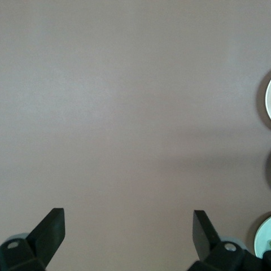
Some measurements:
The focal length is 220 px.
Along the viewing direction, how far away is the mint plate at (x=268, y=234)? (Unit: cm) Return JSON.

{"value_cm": 61.8}

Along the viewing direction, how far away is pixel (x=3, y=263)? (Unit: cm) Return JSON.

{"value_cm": 9.5}

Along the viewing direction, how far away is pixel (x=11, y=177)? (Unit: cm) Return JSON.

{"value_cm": 62.5}

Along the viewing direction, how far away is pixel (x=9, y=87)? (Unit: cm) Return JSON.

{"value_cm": 59.8}

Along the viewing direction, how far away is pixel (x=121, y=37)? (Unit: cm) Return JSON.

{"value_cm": 57.9}

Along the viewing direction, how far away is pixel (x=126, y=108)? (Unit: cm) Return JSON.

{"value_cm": 59.9}

